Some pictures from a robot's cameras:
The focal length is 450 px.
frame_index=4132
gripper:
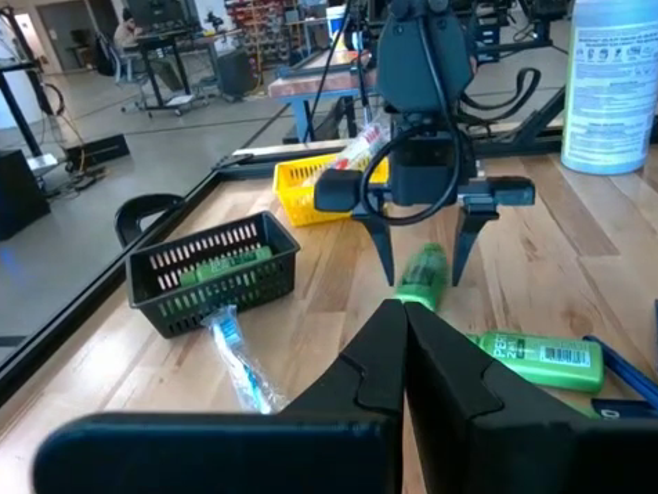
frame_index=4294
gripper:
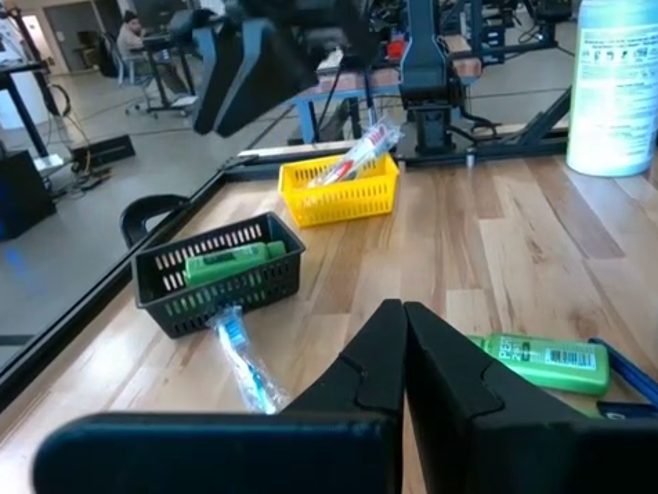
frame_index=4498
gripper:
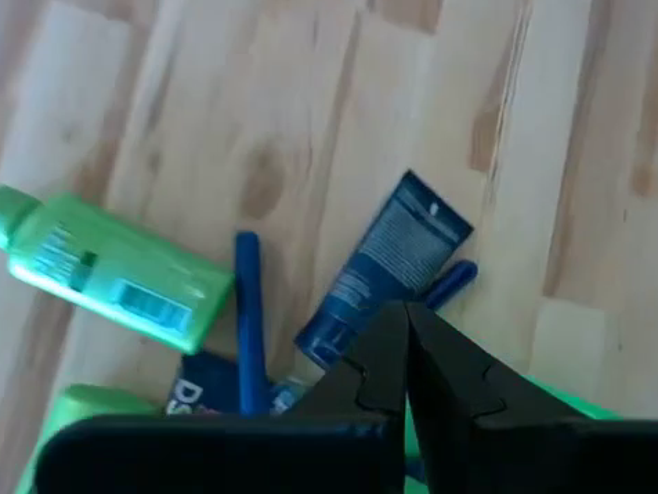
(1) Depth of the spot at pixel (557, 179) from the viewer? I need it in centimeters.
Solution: 24.1 centimeters.
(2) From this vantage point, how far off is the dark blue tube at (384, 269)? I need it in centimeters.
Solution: 20.5 centimeters.
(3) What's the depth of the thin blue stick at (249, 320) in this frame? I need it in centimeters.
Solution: 19.7 centimeters.
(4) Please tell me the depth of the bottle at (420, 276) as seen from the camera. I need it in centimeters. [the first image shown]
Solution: 40.4 centimeters.
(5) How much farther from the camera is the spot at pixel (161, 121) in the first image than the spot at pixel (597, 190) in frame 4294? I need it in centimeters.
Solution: 473.9 centimeters.
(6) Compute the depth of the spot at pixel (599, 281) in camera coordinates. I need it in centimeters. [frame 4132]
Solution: 38.9 centimeters.
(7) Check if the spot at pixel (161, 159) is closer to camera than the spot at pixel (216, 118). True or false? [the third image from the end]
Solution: True.
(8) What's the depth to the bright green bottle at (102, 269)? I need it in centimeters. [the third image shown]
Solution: 18.3 centimeters.
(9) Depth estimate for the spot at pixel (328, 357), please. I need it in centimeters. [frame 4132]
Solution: 37.0 centimeters.
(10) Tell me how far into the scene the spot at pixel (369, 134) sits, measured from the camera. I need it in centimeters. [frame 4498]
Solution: 22.6 centimeters.
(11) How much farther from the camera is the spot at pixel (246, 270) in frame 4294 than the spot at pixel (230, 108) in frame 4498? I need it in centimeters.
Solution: 20.2 centimeters.
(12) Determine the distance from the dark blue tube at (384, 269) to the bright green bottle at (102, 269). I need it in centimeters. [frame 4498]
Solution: 11.7 centimeters.
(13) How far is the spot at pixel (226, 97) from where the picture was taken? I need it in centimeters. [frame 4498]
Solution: 21.6 centimeters.
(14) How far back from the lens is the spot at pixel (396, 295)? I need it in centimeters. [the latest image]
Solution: 20.5 centimeters.
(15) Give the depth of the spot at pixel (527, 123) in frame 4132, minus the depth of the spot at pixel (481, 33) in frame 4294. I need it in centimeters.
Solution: -133.9 centimeters.
